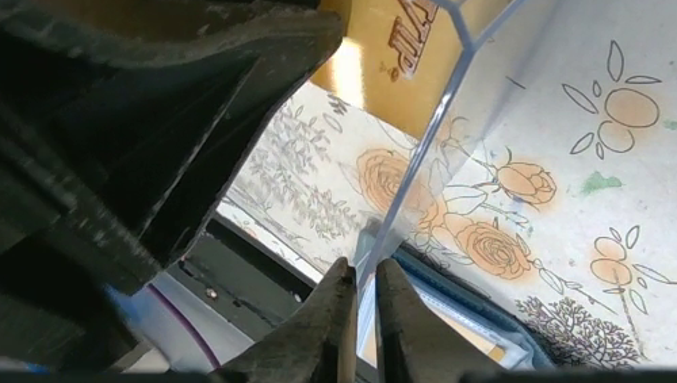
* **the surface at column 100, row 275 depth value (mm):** 117
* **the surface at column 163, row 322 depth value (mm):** 656
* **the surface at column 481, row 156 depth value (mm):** 182
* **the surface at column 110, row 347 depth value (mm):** 119
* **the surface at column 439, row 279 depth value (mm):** 239
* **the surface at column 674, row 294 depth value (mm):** 166
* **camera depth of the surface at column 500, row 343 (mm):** 225
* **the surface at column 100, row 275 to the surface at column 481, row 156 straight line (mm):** 115
